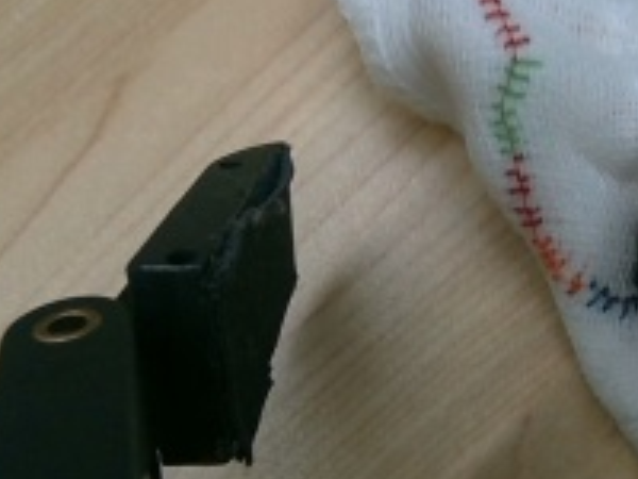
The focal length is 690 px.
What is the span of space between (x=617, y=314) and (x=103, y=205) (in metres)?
0.089

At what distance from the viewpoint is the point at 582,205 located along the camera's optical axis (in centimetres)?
9.1

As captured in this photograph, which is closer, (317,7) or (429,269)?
(429,269)

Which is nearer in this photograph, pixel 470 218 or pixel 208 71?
pixel 470 218

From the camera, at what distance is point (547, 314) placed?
106 millimetres

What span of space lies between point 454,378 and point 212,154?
5.9 centimetres

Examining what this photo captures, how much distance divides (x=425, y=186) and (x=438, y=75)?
0.019m

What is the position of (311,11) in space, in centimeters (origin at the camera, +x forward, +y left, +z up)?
(13.6, 0.1, 4.5)

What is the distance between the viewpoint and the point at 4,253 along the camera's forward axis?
131 millimetres

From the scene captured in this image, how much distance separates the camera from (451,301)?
0.110 meters

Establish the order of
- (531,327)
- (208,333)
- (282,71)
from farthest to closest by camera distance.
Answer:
1. (282,71)
2. (531,327)
3. (208,333)

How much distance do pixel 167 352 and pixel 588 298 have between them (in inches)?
2.13

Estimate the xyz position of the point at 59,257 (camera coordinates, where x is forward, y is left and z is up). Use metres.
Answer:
(0.128, 0.044, -0.003)

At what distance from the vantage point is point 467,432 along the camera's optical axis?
103mm

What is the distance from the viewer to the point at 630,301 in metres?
0.089

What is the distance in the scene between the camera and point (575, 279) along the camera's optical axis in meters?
0.091

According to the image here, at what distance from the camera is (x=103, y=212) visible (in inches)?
5.10

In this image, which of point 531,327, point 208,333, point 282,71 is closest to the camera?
point 208,333

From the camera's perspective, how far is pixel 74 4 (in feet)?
0.486

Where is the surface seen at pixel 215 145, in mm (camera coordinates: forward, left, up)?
(130, 18, 17)

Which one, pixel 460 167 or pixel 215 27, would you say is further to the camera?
pixel 215 27

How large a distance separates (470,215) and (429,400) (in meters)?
0.031

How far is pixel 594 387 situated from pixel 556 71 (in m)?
0.048
